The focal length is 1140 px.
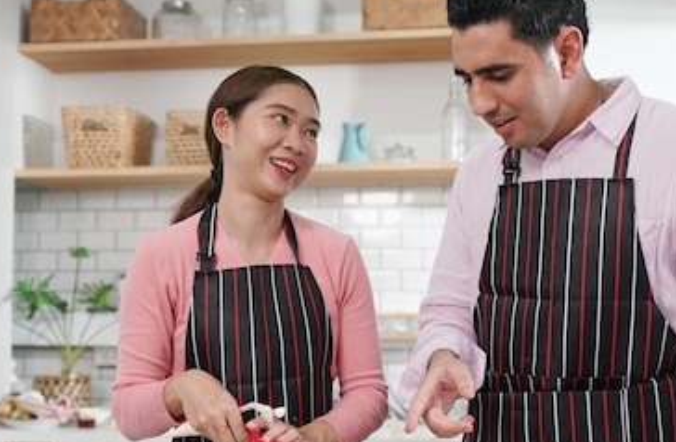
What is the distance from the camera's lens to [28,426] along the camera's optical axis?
399 centimetres

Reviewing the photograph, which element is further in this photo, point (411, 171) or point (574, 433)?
point (411, 171)

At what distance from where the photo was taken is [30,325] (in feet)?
15.2

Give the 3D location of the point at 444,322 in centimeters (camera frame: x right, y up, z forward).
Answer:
(21, -20, 226)

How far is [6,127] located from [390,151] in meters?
1.47

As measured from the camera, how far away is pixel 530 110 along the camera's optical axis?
6.70 feet

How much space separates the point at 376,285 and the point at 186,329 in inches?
86.4

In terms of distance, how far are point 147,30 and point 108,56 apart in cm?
29

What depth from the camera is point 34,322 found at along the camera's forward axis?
4628 millimetres

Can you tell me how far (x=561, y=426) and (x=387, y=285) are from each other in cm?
248

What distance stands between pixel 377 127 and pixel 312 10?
0.53 meters

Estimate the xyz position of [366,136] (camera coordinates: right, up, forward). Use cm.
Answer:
(11, 32, 438)

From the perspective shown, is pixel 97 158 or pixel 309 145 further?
pixel 97 158

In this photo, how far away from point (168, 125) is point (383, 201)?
2.95 feet

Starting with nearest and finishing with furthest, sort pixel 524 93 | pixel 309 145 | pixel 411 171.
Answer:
pixel 524 93
pixel 309 145
pixel 411 171

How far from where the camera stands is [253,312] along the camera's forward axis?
2378 mm

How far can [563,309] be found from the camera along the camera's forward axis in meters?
2.09

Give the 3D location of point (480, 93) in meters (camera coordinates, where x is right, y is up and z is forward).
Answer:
(0.25, 0.23, 2.04)

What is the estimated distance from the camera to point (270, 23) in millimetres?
4693

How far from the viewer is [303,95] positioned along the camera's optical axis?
2.45 metres

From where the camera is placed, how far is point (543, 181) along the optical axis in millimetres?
2153

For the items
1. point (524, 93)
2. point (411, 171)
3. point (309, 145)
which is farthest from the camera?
point (411, 171)
